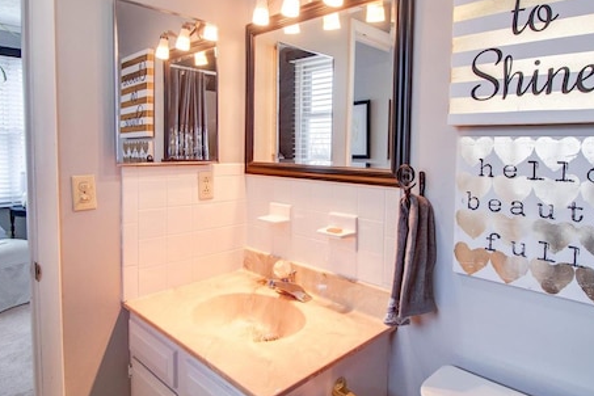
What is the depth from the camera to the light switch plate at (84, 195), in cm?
128.3
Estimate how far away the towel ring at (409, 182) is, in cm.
118.9
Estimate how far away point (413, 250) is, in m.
1.13
